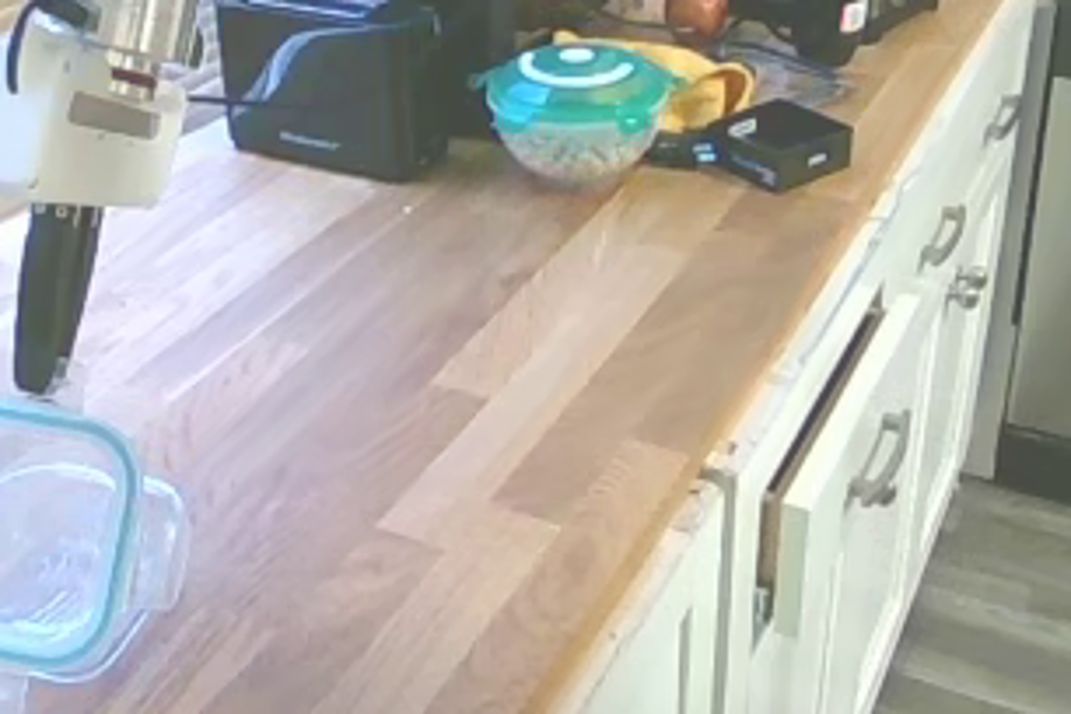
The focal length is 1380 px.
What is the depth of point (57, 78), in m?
0.62
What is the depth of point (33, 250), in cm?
69.8
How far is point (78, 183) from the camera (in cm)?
67.2
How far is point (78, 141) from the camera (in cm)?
66.2
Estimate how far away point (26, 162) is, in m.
0.61
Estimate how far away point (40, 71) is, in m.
0.62
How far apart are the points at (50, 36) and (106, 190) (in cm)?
10.8
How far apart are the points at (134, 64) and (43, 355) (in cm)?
15.6
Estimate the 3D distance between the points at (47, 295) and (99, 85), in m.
0.11
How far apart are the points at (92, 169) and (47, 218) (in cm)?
3.4
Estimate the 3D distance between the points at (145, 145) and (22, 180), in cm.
14.8
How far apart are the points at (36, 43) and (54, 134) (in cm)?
4.2
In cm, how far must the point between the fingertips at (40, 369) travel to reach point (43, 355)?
1.4
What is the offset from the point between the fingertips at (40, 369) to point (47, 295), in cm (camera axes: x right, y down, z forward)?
0.8, -3.9, -1.7
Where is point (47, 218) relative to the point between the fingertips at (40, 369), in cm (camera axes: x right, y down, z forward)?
1.1, -7.8, -2.7
